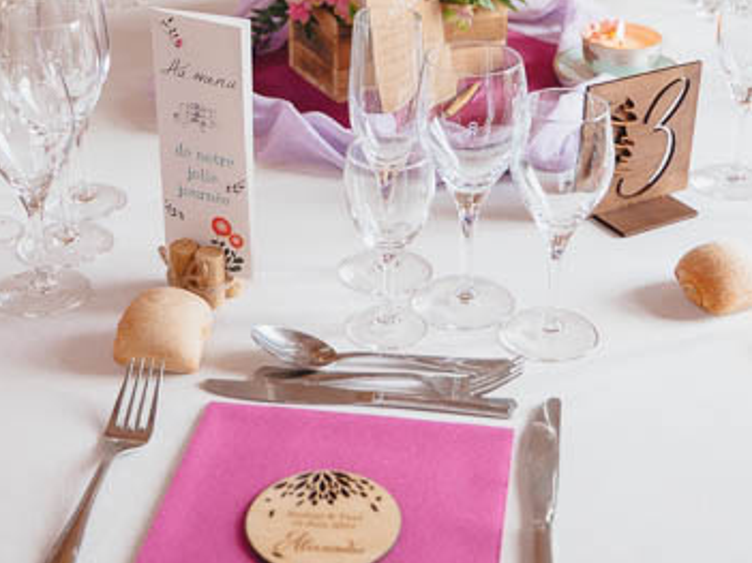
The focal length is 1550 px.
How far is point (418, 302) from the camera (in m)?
0.955
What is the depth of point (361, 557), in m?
0.750
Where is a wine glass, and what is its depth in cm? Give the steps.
Position in the image: (386, 123)
Endpoints: (388, 11), (393, 290)
Apparent size = √((393 − 388)² + (290 − 11)²) = 279 px
Physical size ≈ 17.6 cm
Depth = focal length × physical size ÷ apparent size = 1550 × 17.6 ÷ 279 = 97.8 cm
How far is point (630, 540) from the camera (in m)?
0.765
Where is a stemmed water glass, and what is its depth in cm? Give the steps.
Position in the image: (472, 165)
Endpoints: (463, 328), (478, 43)
Apparent size = √((478 − 463)² + (328 − 43)²) = 285 px
Physical size ≈ 17.5 cm
Depth = focal length × physical size ÷ apparent size = 1550 × 17.5 ÷ 285 = 95.2 cm
